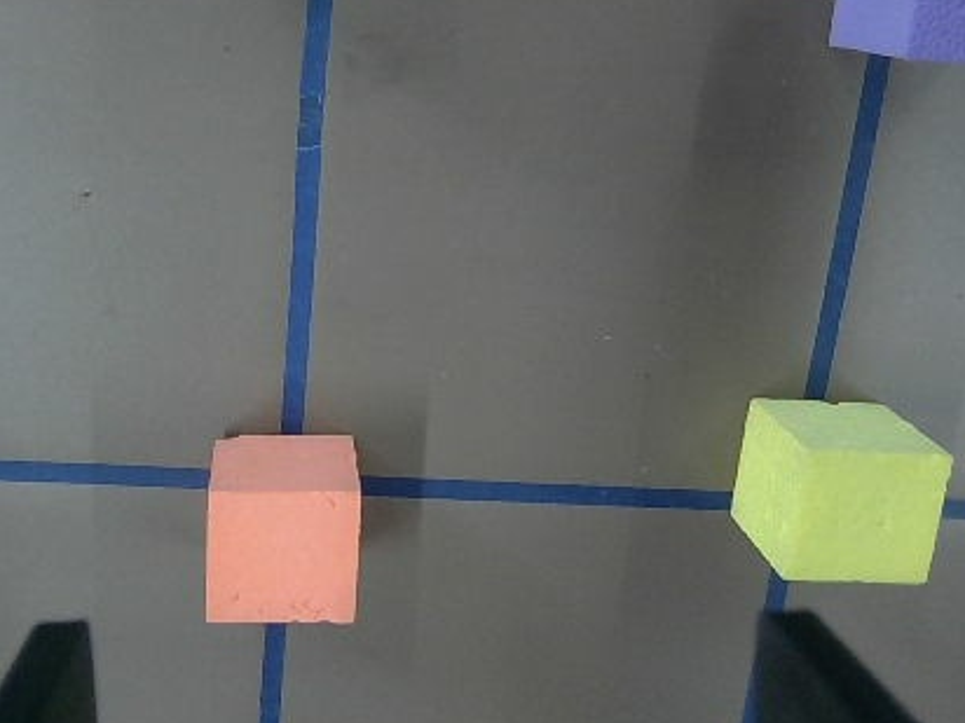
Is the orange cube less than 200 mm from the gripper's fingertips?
no
